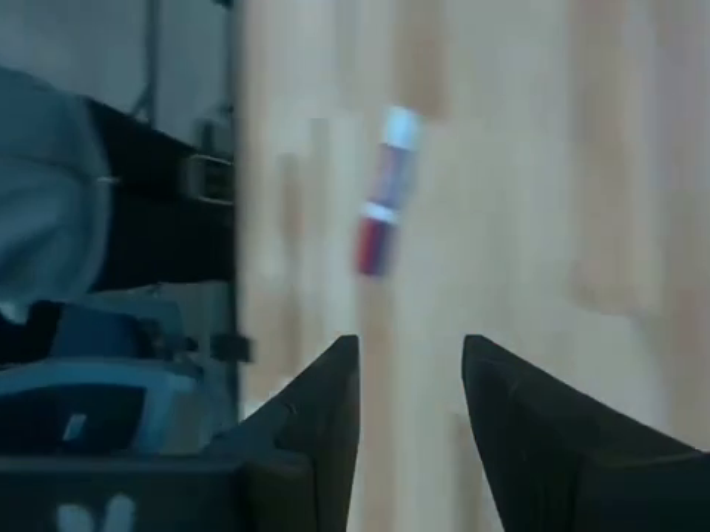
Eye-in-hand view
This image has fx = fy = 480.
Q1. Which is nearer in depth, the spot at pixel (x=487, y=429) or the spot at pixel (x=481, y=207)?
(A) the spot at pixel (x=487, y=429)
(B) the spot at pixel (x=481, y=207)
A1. (A)

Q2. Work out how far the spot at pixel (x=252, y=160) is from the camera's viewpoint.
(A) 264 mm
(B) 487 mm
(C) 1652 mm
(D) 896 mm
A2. (B)

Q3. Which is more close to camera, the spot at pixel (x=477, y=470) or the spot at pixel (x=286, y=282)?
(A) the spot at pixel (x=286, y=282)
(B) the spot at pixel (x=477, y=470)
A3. (B)

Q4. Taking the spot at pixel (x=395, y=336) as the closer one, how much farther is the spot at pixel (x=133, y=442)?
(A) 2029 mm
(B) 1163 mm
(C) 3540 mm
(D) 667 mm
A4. (D)

